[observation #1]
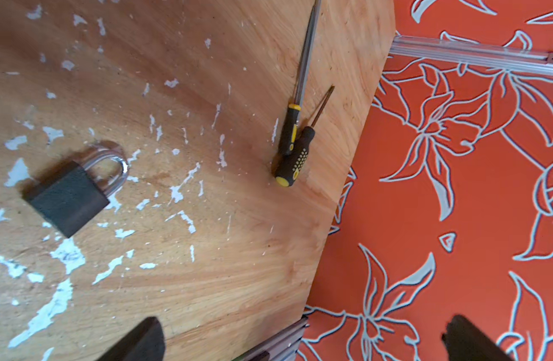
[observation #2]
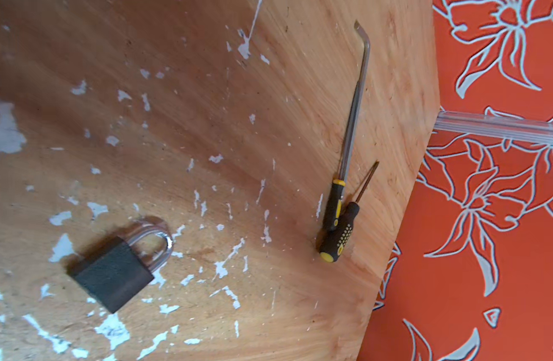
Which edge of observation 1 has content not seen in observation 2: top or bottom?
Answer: bottom
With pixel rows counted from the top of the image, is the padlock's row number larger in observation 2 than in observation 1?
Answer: yes
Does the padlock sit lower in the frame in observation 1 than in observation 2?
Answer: no
